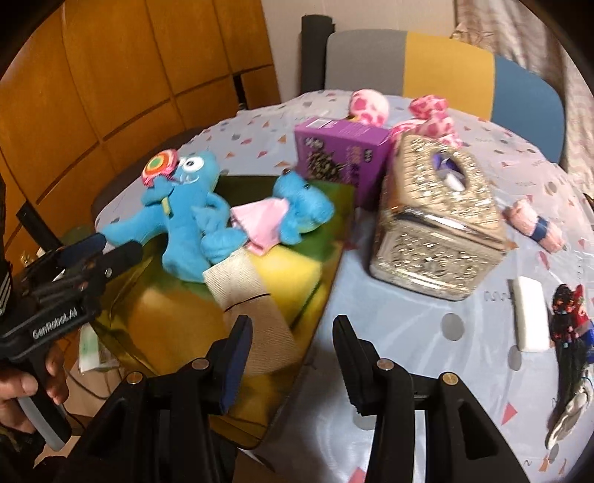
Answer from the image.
Input: Measured from the camera, is the point at 390,121 farther than the point at 398,152?
Output: yes
Input: What's the camera depth reading for the point at 352,301?
Output: approx. 22.2 centimetres
Input: What's the as-the-crow-flies distance from the point at 352,301 to the point at 273,129?
Output: approx. 50.6 centimetres
Input: How far does the point at 300,103 lie from the point of view of this shot?
Output: approx. 62.1 centimetres
Input: Give the depth of the point at 323,136 relative to the camera.
Output: approx. 25.1 centimetres
Input: Give the depth of the point at 426,201 relative to the camera.
Output: approx. 15.2 centimetres
Input: How far away from the viewer does the point at 273,129 sit?
Output: approx. 53.1 centimetres
